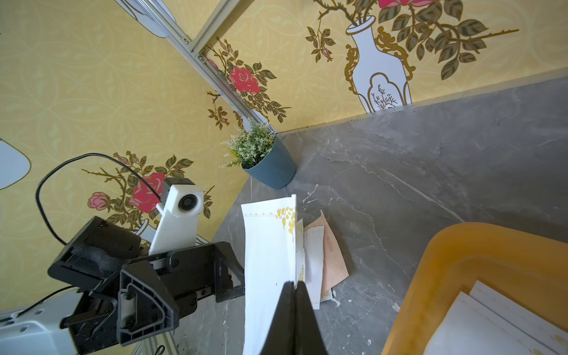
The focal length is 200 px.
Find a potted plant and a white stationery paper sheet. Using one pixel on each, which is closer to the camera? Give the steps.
Potted plant: at (257, 149), depth ≈ 53.0 cm
White stationery paper sheet: at (314, 233), depth ≈ 42.5 cm
Compare the depths: 42.5 < 53.0
Closer: white stationery paper sheet
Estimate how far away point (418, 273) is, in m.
0.242
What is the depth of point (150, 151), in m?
0.638
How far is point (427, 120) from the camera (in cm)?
43.8
